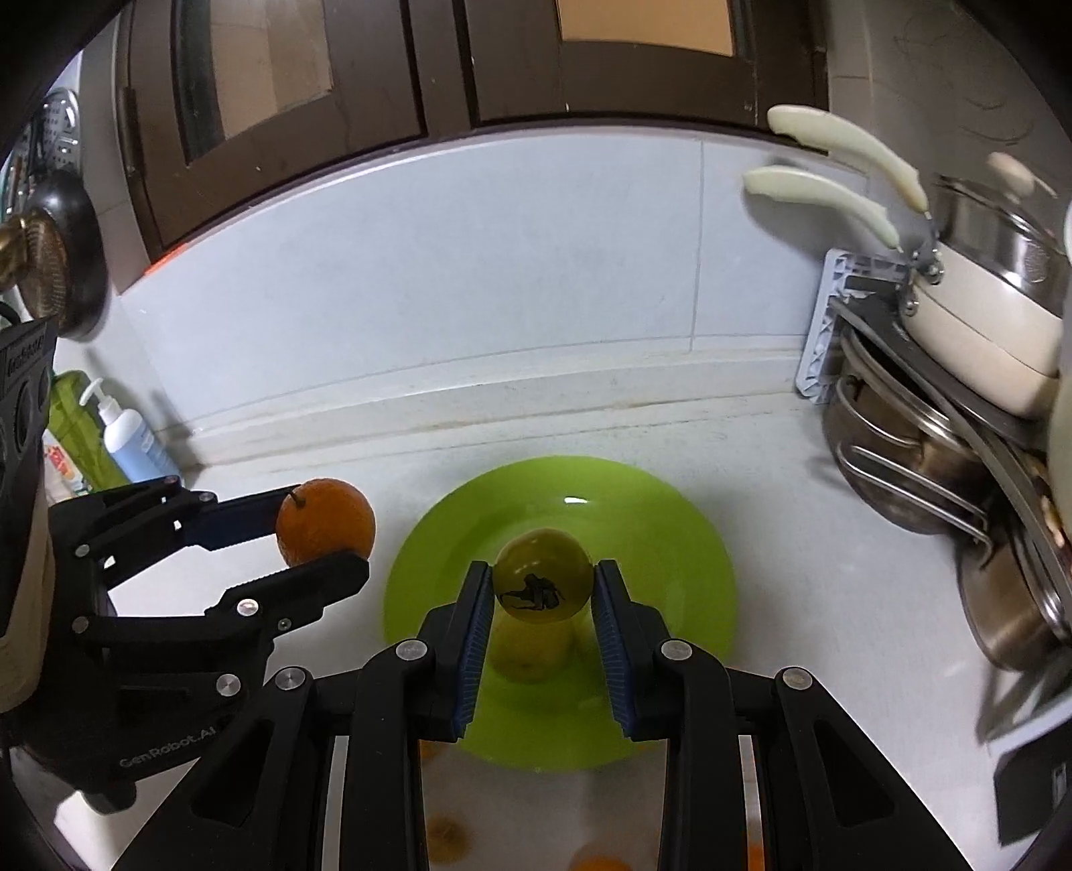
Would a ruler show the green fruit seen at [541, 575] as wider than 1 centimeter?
Yes.
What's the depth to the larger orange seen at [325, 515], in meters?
Roughly 0.130 meters.
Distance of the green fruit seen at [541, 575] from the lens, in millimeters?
Roughly 110 millimeters.
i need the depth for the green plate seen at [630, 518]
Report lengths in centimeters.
Roughly 28.4 centimeters.
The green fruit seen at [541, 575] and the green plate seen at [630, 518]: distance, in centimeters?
Roughly 18.5 centimeters.
